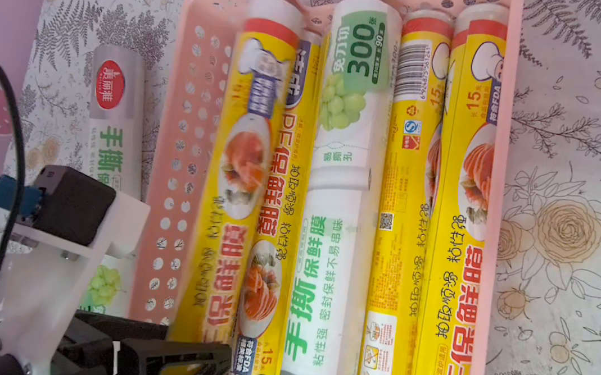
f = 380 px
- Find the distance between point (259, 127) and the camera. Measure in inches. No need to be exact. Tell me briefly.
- 12 in.
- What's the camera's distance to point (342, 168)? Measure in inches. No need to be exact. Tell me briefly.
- It's roughly 9 in from the lens.
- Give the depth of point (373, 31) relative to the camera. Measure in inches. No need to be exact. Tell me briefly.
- Close to 10 in.
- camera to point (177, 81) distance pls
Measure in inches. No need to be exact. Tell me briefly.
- Its depth is about 13 in.
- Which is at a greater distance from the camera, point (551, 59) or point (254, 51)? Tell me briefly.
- Farther: point (254, 51)
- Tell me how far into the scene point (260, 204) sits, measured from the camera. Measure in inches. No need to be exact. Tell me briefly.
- Roughly 12 in.
